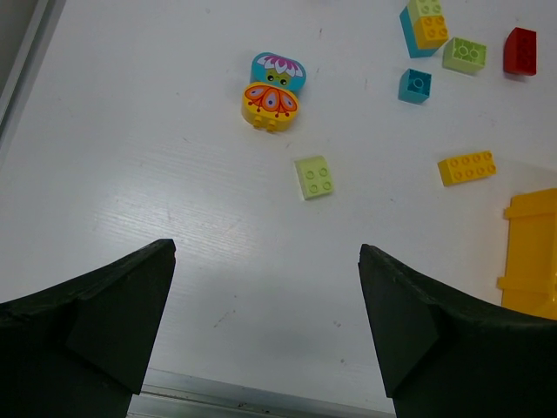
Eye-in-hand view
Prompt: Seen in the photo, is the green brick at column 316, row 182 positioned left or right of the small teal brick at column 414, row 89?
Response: Left

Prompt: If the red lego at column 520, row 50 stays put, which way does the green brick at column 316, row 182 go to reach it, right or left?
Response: Right

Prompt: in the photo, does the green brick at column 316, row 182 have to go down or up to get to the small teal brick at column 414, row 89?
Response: Up

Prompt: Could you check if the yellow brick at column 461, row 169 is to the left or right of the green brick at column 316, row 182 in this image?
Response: Right

